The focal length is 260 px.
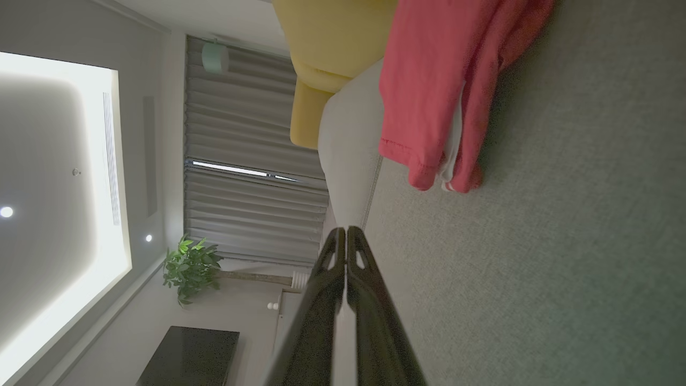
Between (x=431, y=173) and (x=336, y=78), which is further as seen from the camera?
(x=336, y=78)

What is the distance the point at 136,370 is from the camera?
7.387 feet

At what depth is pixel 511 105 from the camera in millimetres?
161

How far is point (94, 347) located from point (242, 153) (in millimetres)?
2569

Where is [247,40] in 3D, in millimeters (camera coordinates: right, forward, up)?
(-971, 2624, 1756)

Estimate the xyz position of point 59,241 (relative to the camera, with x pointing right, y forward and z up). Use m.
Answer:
(-2.474, 2.192, -0.237)

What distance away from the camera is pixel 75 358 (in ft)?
7.073

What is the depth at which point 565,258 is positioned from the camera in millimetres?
120

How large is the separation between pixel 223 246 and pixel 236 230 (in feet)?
1.109

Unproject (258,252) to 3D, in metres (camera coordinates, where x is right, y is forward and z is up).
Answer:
(-1.321, 4.105, -0.589)

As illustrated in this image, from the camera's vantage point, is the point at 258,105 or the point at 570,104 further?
the point at 258,105

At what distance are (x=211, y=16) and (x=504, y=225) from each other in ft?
8.703

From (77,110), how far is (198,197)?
1.687 meters

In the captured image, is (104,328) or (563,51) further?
(104,328)

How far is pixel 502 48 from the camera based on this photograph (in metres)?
0.139

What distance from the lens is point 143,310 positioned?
286.6 cm

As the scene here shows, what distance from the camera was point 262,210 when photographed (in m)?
3.867

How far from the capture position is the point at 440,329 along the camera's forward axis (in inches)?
7.58

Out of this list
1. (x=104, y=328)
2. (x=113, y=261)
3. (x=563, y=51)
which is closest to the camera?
(x=563, y=51)

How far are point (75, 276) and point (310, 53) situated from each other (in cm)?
303.7

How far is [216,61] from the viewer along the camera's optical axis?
8.621 ft

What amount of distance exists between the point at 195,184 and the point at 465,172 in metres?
4.064

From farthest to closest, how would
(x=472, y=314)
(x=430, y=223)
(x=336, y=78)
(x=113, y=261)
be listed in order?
(x=113, y=261)
(x=336, y=78)
(x=430, y=223)
(x=472, y=314)
